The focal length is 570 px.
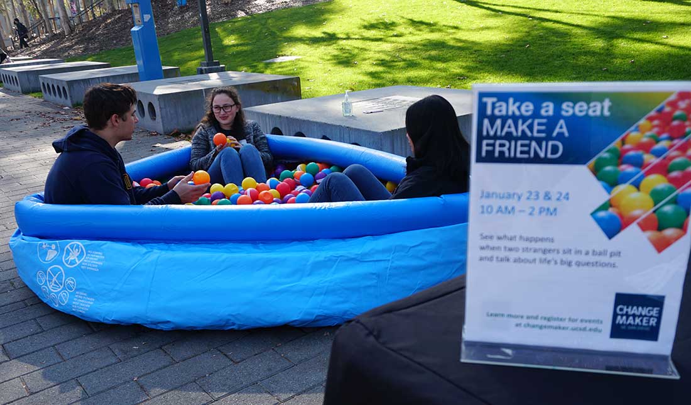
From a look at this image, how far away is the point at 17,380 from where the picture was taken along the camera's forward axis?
10.5 ft

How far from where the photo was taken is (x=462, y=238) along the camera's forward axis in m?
3.66

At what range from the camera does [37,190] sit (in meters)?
7.10

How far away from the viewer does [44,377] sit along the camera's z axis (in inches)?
127

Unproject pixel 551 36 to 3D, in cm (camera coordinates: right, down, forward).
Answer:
(450, -362, 1241)

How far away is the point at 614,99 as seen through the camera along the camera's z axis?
1117mm

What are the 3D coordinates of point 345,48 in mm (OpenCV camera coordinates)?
(8, -4140, 15312)

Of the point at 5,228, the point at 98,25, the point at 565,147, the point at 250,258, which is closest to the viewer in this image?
the point at 565,147

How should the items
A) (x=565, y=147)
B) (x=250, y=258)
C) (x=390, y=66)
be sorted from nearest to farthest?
(x=565, y=147), (x=250, y=258), (x=390, y=66)

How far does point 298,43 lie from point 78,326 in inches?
570

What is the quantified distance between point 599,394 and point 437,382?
0.31m

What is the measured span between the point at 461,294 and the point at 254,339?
2302 mm

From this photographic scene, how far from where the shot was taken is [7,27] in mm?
42500

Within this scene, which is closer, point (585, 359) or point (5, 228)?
point (585, 359)

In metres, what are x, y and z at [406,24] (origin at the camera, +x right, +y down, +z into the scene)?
(1.78, -5.16, 16.53)

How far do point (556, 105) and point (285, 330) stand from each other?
2808 mm

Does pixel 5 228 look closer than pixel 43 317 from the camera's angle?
No

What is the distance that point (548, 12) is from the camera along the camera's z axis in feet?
47.6

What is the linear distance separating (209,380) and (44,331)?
55.5 inches

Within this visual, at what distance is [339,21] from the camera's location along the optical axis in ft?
61.2

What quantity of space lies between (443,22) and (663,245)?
51.3 feet

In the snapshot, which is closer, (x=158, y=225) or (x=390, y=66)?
(x=158, y=225)

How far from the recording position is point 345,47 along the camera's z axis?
15.5 m
